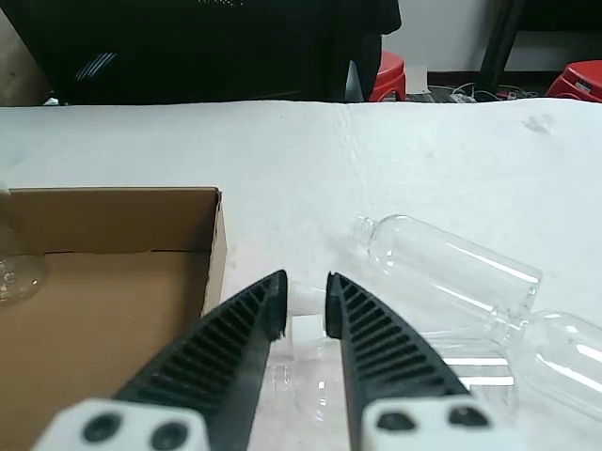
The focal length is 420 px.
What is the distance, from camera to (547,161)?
0.399m

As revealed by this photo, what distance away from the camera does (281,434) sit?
8.08 inches

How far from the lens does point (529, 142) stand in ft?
1.389

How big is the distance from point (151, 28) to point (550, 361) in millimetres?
541

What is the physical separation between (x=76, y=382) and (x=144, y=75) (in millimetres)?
466

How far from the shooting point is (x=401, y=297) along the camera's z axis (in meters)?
0.270

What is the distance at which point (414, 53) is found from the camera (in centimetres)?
195.8

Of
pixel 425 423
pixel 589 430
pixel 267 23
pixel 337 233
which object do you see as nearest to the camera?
pixel 425 423

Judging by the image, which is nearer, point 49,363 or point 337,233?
point 49,363

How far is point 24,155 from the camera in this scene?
0.358 m

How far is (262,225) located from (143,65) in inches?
14.67

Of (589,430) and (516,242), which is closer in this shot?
(589,430)

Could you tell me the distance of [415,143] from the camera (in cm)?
41.0

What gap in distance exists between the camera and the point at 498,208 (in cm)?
34.3

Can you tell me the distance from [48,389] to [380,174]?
0.279 meters

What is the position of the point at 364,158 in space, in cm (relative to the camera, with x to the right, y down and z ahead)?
(5.2, -6.2, 38.7)

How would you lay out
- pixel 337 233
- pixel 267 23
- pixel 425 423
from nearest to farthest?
pixel 425 423 < pixel 337 233 < pixel 267 23

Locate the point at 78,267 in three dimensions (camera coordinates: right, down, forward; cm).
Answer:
(-14.2, 2.6, 26.4)

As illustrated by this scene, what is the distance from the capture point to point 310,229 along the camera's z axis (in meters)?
0.312

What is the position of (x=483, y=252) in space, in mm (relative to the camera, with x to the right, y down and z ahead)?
(125, 19, 303)

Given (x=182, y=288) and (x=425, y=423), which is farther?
(x=182, y=288)

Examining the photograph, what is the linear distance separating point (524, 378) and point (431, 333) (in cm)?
5.3

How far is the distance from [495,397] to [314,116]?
0.311 metres
